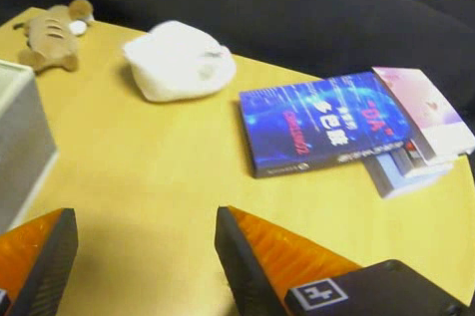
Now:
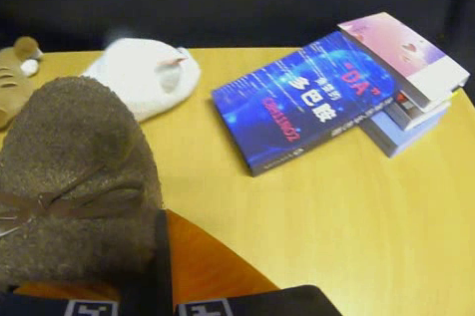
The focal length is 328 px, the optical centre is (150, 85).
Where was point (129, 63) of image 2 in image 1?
[173, 44]
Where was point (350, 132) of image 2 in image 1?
[354, 163]
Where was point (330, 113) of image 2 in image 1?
[343, 139]
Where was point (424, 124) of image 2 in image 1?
[424, 176]
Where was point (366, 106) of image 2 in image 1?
[377, 142]
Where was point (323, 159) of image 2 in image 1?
[323, 181]
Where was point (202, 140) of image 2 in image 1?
[218, 132]
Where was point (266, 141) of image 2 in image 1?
[277, 147]
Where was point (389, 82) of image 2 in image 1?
[404, 127]
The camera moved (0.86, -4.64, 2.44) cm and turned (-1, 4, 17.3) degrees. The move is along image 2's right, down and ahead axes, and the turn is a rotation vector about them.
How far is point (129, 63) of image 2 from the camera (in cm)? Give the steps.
Same point in image 1: (173, 44)
Lens distortion: too large to triangulate
Estimated depth ~ 49.7 cm
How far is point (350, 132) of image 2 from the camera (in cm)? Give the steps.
Same point in image 1: (354, 163)
Lens distortion: too large to triangulate
Estimated depth ~ 45.4 cm
